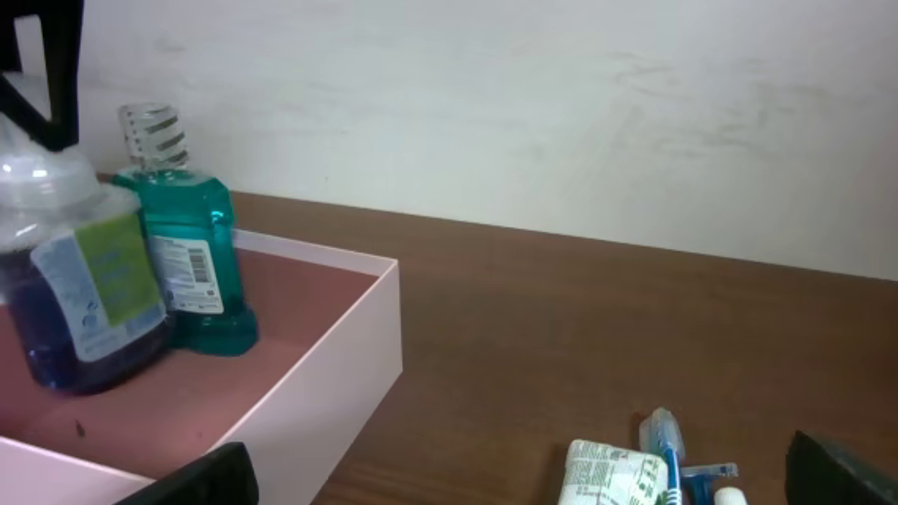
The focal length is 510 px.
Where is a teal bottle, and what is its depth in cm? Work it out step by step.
Location: (183, 196)
Edge pixels: (139, 105), (234, 354)
Span in pixels = sqrt((234 - 139)^2 + (354 - 105)^2) = 267 px
True span: about 17.5 cm
Distance = focal length * true span / span in pixels = 510 * 17.5 / 267 = 33.4 cm
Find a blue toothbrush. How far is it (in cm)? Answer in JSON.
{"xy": [660, 441], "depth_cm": 31.3}
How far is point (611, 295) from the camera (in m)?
0.506
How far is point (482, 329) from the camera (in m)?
0.439
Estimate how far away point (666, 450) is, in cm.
30.4
